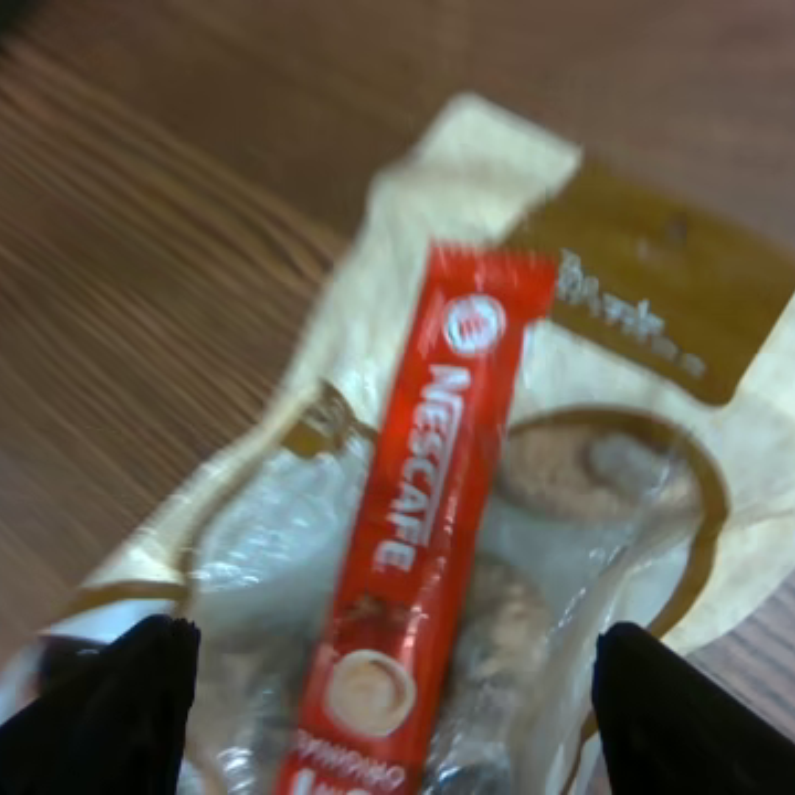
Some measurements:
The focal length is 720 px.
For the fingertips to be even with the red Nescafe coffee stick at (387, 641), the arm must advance 4.6 centimeters.
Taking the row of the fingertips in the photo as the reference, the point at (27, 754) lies below it.
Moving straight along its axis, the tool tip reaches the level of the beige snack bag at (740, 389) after 8.1 centimeters.
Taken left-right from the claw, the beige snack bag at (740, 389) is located 7.9 centimeters to the right.
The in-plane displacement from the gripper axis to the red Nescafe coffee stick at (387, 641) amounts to 0.2 centimeters to the left and 4.1 centimeters down.
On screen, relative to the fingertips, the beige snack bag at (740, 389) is higher.
